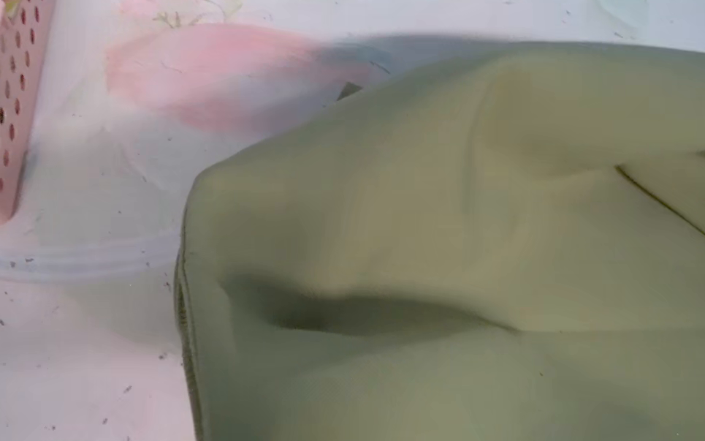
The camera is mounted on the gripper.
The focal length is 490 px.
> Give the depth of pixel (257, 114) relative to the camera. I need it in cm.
28.8
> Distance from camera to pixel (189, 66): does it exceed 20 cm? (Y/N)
Y
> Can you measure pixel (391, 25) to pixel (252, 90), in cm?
10.2
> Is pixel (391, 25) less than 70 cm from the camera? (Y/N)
Y
